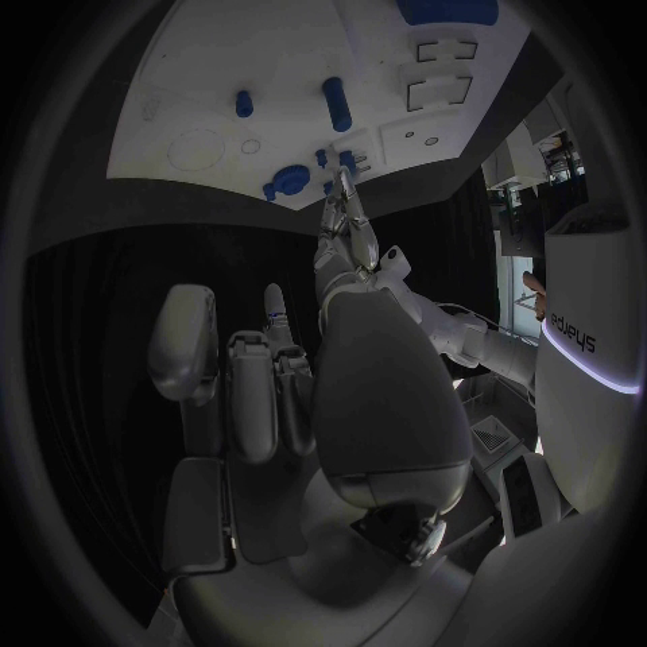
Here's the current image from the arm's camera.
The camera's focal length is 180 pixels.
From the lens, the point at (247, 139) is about 0.15 m away.
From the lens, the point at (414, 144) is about 0.21 m away.
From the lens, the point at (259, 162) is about 0.20 m away.
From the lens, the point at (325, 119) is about 0.15 m away.
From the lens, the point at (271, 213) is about 0.40 m away.
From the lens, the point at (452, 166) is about 0.29 m away.
